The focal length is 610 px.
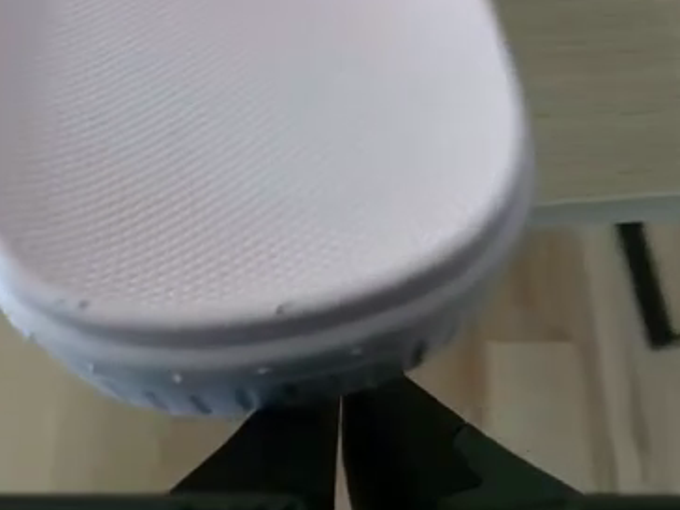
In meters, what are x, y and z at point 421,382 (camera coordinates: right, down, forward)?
(0.032, 0.051, 0.245)

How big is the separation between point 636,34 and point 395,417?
0.096m

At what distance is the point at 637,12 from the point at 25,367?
24.9 cm

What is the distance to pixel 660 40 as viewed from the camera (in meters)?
0.125

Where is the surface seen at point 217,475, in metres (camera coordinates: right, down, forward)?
(-0.012, 0.022, 0.059)

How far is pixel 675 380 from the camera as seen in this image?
245 mm

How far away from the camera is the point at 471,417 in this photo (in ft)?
0.788

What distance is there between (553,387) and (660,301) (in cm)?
5.8

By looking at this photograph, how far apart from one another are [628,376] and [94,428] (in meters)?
0.215

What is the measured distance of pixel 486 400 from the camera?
0.242 m

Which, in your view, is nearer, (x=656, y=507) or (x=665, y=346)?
(x=656, y=507)

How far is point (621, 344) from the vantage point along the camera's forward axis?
250mm

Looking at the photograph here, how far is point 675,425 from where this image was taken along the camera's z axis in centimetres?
23.9

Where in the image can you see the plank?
(624, 81)

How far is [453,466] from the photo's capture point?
0.064 meters

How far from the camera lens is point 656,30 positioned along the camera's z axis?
12.5 centimetres
